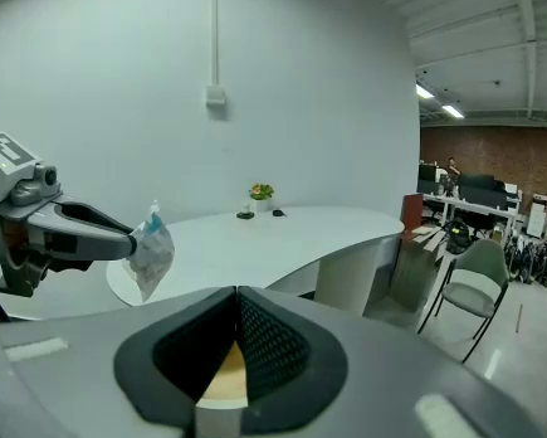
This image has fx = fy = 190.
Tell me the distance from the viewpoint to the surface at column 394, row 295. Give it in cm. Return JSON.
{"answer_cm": 177}
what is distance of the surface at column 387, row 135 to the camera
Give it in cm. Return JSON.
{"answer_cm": 134}
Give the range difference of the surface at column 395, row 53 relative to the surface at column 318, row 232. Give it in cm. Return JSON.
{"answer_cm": 46}
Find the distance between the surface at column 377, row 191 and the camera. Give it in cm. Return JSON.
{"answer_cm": 143}
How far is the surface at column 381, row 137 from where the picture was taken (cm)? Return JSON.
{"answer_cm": 131}
